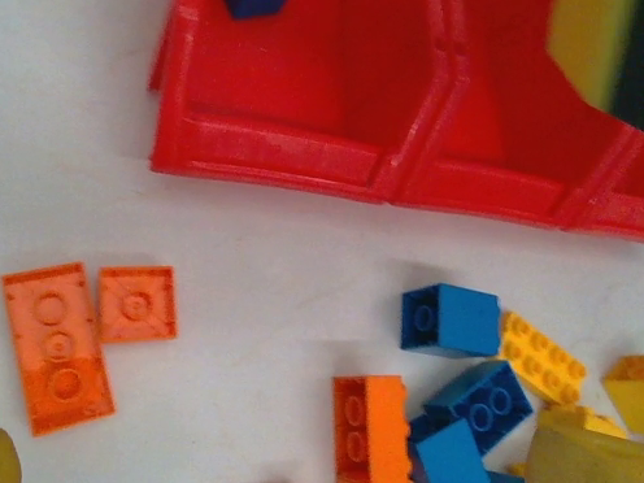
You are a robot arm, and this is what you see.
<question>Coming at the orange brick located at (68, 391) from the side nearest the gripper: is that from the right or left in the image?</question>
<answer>right</answer>
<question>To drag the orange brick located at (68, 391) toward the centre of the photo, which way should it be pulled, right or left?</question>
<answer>right</answer>
